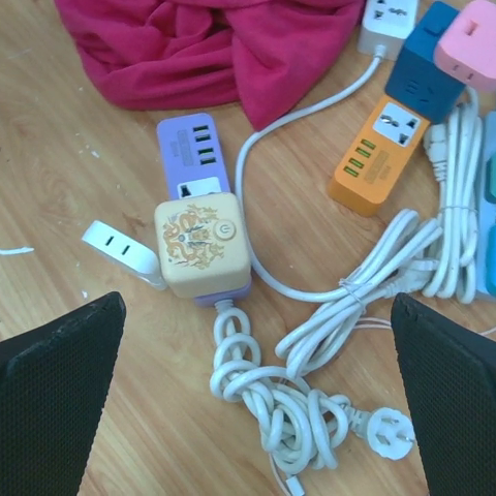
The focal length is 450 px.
With the camera's leftward direction counted as positive, is the sideways correction the gripper needs to line up with the white plug near [382, 426] positive or negative? -> Negative.
Would a right-to-left scan of this photo reach the beige cube plug near [199, 222] before the white plug near [382, 426]? -> No.
